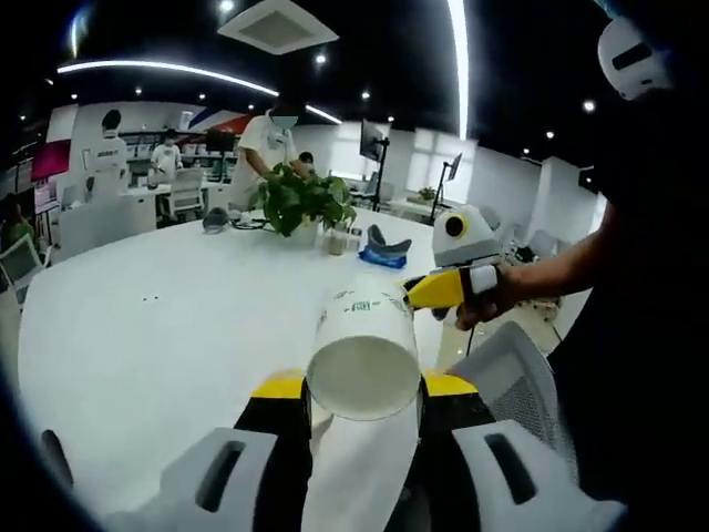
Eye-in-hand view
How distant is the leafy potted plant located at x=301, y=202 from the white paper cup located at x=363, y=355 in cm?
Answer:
74.1
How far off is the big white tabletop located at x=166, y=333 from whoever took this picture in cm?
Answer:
32.2
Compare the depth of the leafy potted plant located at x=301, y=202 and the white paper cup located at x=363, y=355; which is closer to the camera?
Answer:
white paper cup
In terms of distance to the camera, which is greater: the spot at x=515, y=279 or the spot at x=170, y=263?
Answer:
spot at x=170, y=263
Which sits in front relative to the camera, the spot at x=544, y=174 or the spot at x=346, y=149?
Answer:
spot at x=544, y=174
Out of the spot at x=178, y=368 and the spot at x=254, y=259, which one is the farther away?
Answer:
spot at x=254, y=259
